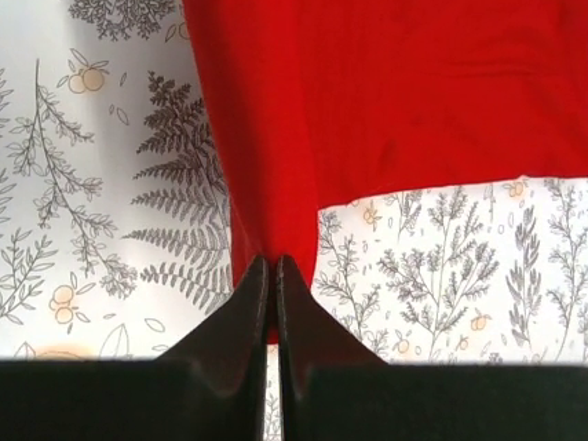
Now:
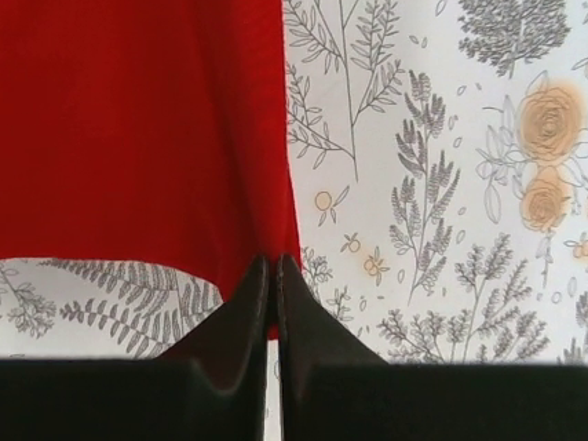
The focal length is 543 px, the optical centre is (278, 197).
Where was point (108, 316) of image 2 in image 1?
[177, 275]
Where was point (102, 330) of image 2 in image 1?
[173, 287]
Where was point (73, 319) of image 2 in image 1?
[151, 280]
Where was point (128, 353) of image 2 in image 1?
[194, 304]
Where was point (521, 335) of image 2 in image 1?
[479, 261]
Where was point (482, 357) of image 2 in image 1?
[453, 281]
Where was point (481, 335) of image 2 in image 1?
[451, 263]
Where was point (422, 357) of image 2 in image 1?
[410, 285]
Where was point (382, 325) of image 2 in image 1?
[380, 263]
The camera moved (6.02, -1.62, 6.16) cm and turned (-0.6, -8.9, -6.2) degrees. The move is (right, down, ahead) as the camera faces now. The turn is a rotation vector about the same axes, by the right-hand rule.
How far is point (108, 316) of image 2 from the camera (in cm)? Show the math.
In image 1: (177, 275)
Lens distortion: small
Without the rotation = (177, 275) rotated by (0.6, 8.9, 6.2) degrees = (255, 261)
Shift in x = 255 - 108 = 147 px
Pixels from centre = 255 - 278 = -23 px
Depth = (focal length * move right - pixels from centre * move ahead) / shift = (543 * 6.02 - (-23) * 6.16) / 147 = (3268.86 - (-141.68)) / 147 = 3410.54 / 147 = 23.2 cm
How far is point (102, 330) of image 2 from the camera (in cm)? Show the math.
In image 1: (173, 287)
Lens distortion: small
Without the rotation = (173, 287) rotated by (0.6, 8.9, 6.2) degrees = (250, 272)
Shift in x = 250 - 102 = 148 px
Pixels from centre = 250 - 278 = -28 px
Depth = (focal length * move right - pixels from centre * move ahead) / shift = (543 * 6.02 - (-28) * 6.16) / 148 = (3268.86 - (-172.48)) / 148 = 3441.34 / 148 = 23.3 cm
